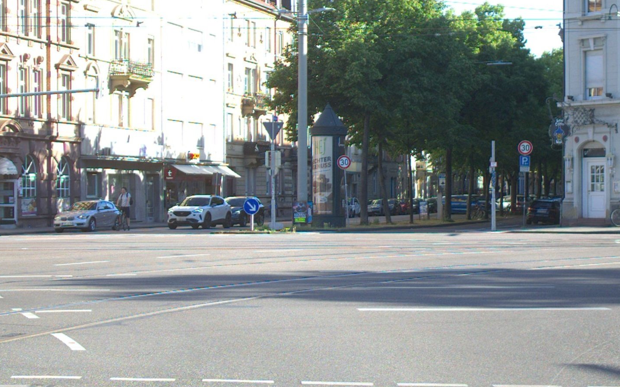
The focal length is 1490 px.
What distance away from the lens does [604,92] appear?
195ft

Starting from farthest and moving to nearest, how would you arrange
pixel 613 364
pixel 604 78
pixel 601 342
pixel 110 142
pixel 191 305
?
pixel 110 142, pixel 604 78, pixel 191 305, pixel 601 342, pixel 613 364

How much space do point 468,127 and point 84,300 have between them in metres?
62.8

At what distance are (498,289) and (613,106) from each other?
3985 centimetres

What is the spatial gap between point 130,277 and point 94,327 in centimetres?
756

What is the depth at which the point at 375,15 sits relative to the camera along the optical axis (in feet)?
223

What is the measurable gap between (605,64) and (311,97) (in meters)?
11.9

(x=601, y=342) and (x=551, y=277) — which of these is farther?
(x=551, y=277)

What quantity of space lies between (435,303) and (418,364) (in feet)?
19.1

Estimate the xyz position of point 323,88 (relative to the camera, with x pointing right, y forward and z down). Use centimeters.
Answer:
(63, 6864, -480)

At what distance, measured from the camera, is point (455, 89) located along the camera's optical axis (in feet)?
244

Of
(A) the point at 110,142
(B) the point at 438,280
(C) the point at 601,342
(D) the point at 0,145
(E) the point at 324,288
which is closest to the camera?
(C) the point at 601,342

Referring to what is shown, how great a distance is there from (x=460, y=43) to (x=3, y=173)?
71.9 ft

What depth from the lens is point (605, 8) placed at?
64.4m

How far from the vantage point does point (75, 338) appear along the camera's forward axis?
44.7 feet

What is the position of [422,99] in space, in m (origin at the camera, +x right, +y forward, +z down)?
(5.19, 68.47, -4.30)

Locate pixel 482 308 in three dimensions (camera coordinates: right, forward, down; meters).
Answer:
(2.00, 17.31, 1.33)

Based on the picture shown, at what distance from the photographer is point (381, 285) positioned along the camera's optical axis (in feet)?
67.7

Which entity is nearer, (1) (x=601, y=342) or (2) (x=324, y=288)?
(1) (x=601, y=342)

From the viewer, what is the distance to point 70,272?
23435mm

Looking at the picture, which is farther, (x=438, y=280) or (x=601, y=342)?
(x=438, y=280)

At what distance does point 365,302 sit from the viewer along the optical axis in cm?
1778

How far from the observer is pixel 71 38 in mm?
74194
